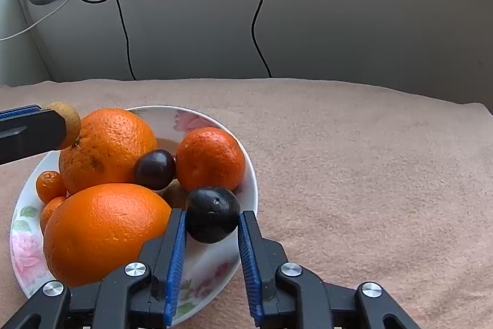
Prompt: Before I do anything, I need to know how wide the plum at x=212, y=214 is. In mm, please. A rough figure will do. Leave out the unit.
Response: 24

